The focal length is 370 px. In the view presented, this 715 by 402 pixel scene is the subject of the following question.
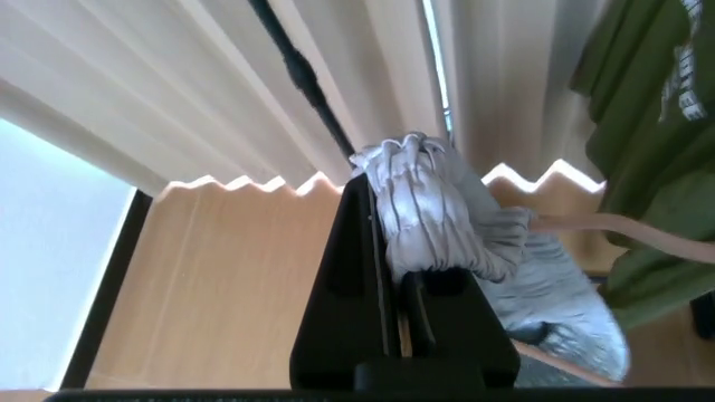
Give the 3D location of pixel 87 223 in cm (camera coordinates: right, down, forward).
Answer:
(-102.2, 8.5, 141.1)

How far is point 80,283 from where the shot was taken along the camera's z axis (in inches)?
55.27

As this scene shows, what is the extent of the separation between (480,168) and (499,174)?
80 millimetres

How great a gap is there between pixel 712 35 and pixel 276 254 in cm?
125.1

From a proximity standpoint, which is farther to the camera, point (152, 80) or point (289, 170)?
point (289, 170)

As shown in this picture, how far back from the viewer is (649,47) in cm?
50.0

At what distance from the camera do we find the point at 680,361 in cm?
86.3

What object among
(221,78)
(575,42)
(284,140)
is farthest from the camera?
(284,140)

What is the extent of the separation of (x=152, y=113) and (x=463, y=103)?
90.3 centimetres

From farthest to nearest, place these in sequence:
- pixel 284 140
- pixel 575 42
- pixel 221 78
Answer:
pixel 284 140, pixel 221 78, pixel 575 42

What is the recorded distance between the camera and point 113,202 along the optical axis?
4.904 feet

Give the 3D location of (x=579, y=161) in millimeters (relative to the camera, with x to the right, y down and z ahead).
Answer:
(654, -117, 1039)

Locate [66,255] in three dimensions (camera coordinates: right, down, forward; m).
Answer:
(-1.061, 0.198, 1.355)

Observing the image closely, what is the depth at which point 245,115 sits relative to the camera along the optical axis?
108.0 centimetres

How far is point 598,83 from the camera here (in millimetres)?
675

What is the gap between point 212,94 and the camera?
99.3 cm

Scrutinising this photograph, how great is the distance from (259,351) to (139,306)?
1.988 ft

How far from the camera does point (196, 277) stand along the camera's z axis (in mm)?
1453

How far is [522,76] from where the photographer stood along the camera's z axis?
80.1 cm

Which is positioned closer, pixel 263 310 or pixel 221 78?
pixel 221 78

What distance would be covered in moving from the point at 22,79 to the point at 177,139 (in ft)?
1.35

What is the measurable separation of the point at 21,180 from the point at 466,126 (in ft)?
4.70
